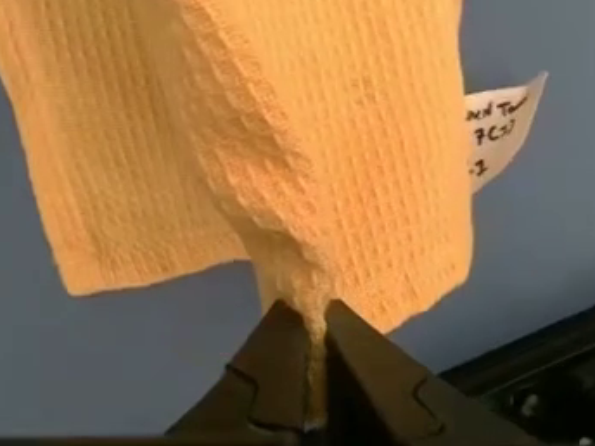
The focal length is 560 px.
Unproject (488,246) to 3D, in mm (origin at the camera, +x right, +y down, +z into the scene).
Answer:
(73, 9, 219)

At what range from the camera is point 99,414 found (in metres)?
0.183

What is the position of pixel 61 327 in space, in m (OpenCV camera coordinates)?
(-0.075, 0.033, 0.172)

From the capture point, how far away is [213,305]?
18.7cm

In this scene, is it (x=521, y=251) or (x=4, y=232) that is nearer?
(x=4, y=232)

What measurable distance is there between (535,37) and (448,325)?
0.363 ft

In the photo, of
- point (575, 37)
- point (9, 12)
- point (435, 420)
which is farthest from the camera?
point (575, 37)

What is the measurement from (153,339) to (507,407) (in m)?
0.132

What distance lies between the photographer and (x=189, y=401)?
0.194 meters

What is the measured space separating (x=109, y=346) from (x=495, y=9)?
0.172 m

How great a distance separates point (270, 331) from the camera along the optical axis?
88mm

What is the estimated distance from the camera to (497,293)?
22.6cm

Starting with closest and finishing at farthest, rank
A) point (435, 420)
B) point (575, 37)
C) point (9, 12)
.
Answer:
point (435, 420) < point (9, 12) < point (575, 37)

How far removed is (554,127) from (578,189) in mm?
29

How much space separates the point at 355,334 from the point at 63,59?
11.2 centimetres

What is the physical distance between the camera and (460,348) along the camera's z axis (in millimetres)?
226

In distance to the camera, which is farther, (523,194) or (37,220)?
(523,194)

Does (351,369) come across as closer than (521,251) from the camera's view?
Yes

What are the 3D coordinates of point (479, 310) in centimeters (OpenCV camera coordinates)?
(7.1, 3.4, 22.5)

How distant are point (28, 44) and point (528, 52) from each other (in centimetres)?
16.5

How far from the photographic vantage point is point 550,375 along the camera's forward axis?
0.208 metres

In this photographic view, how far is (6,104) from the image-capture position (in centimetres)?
15.2

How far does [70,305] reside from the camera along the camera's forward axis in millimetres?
171
